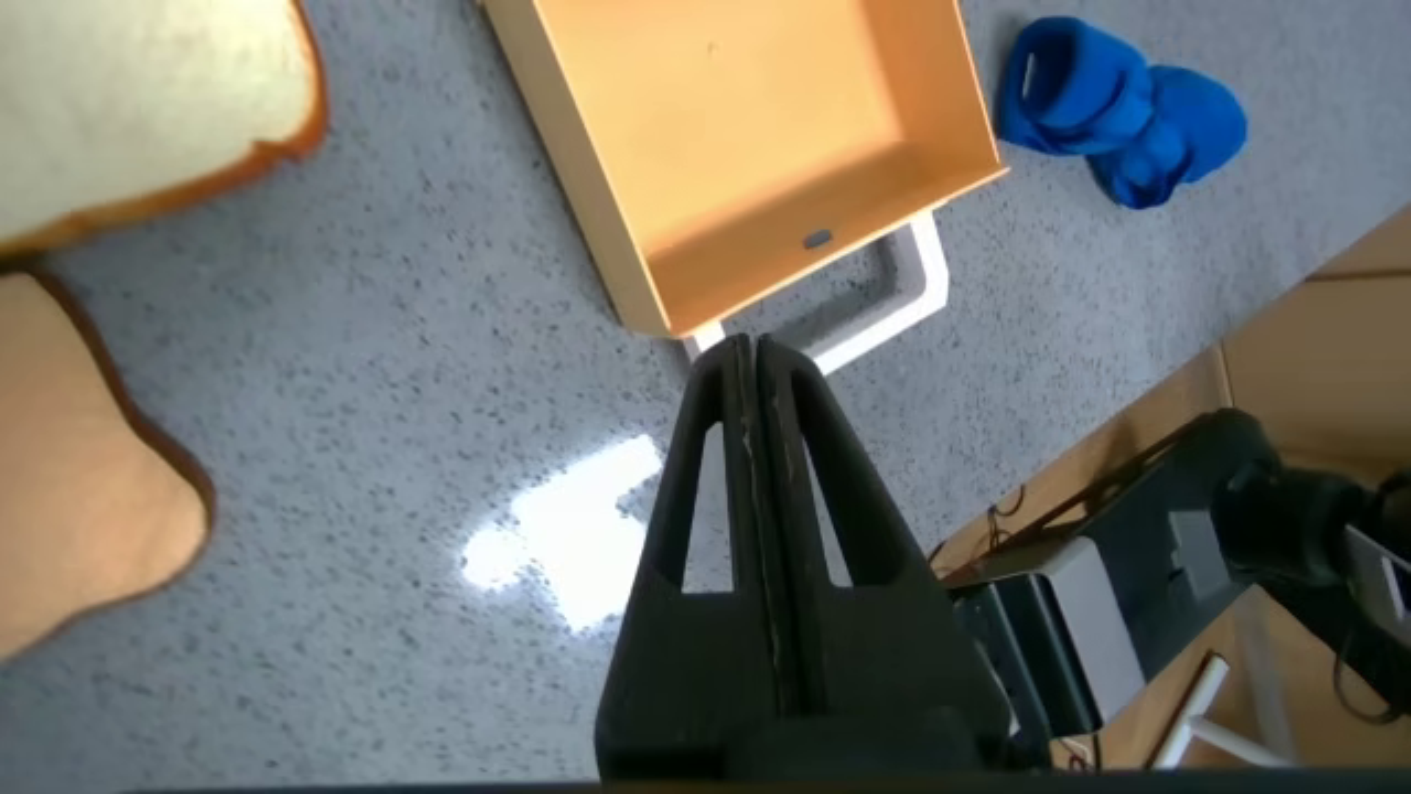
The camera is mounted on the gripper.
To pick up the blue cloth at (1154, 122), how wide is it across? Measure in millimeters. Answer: approximately 73 millimeters
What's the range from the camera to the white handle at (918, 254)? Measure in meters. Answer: approximately 0.363 meters
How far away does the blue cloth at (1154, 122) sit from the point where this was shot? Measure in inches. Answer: approximately 16.3 inches
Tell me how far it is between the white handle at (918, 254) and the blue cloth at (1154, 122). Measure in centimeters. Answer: approximately 18.6 centimeters
